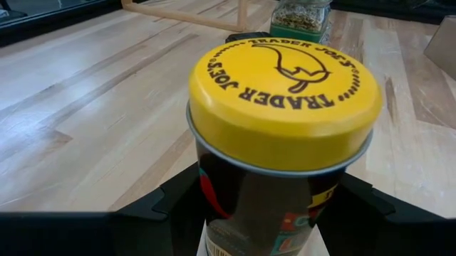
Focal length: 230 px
<question>Across, is the yellow lid bigger than 8.9 cm? Write 1 for yes and 0 for no.</question>
<answer>0</answer>
<question>How much distance separates the camera from the yellow lid in centimeters? Just the number.</question>
<answer>5.5</answer>
